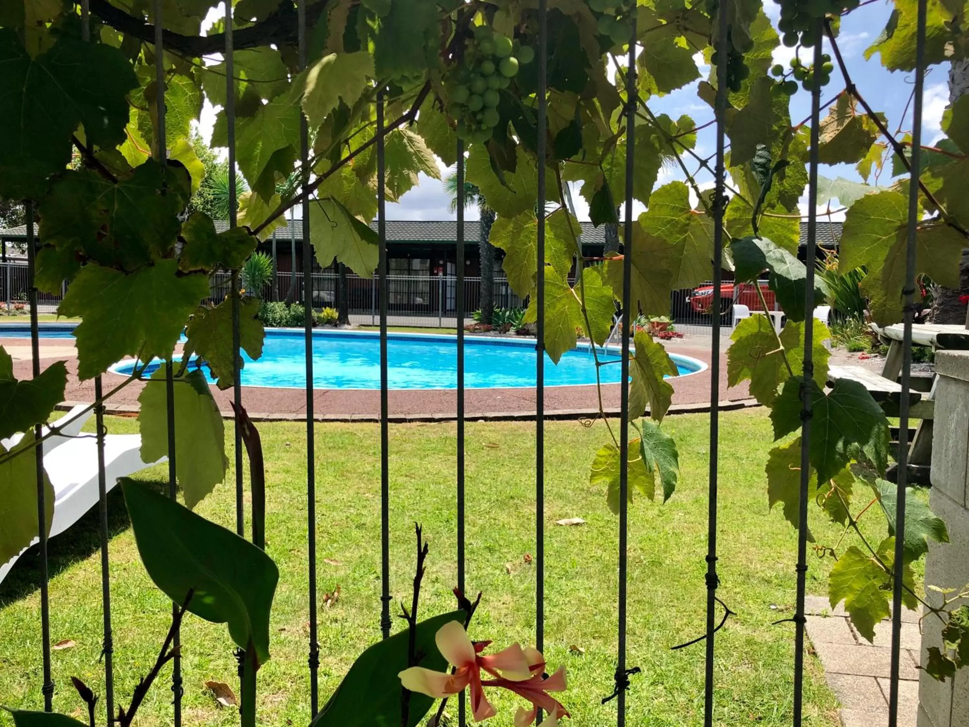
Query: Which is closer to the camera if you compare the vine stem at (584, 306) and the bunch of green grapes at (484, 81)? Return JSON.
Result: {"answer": "bunch of green grapes"}
